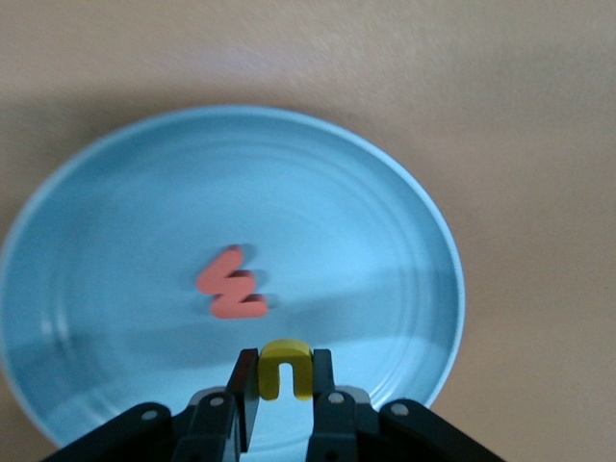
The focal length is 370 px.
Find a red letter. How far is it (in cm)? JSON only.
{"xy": [231, 284], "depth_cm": 16.6}
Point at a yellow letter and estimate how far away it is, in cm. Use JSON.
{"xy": [286, 352], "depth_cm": 14.5}
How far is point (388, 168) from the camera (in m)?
0.144
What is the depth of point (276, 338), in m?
0.188
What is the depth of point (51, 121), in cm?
14.6
